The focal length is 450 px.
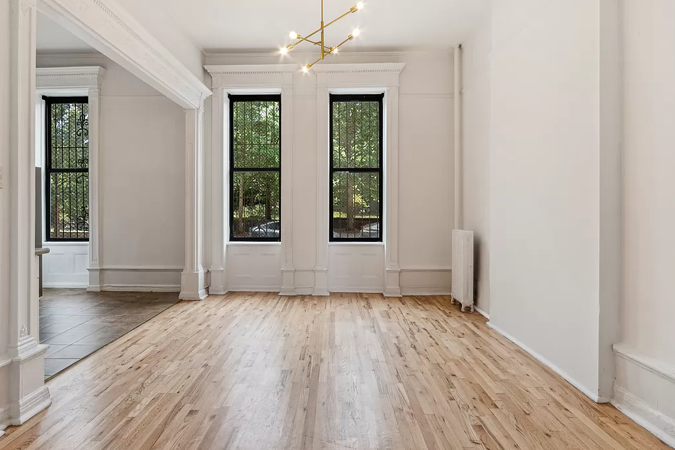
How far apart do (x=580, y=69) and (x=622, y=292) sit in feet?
4.90

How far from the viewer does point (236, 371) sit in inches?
132

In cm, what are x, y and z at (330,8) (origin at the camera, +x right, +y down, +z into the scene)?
(-8, -242, 498)

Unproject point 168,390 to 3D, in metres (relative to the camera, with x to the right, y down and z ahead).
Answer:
(-1.13, 1.11, 2.97)

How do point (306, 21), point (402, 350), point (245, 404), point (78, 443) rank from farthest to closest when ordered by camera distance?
point (306, 21) > point (402, 350) > point (245, 404) > point (78, 443)

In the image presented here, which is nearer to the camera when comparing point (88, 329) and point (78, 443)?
point (78, 443)

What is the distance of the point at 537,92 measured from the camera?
3.71 meters

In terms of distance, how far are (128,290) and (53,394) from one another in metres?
3.93

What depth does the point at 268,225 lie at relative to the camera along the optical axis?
672 centimetres

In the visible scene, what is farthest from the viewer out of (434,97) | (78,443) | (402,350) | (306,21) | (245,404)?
(434,97)

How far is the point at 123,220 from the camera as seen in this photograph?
663 cm

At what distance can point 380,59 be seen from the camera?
6389 millimetres

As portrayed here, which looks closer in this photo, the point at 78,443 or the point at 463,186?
the point at 78,443

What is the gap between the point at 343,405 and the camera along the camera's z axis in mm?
2773

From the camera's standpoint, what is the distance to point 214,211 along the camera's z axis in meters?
6.44

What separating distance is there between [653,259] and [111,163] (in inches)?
261

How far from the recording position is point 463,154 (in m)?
6.15

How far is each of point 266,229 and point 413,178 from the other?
2290 millimetres

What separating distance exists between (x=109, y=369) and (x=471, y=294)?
4.04 m

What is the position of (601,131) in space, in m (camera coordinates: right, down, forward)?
(1.65, -0.58, 2.85)

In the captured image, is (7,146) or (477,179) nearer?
(7,146)

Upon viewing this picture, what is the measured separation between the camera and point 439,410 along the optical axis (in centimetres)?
273

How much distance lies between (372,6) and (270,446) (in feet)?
14.8
